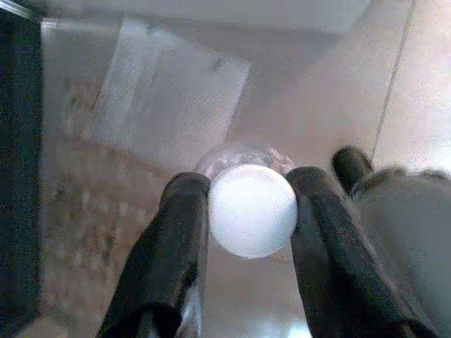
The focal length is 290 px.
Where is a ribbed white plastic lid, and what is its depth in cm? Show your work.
Position in the image: (252, 204)
Edges: (252, 164), (252, 258)
Apparent size = 258 - 164 = 94 px
Real size ~ 3.0 cm
Distance = focal length * real size / apparent size = 290 * 3.0 / 94 = 9.3 cm
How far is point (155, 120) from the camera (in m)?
0.65
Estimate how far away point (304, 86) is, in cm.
58.2
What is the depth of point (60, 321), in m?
0.83
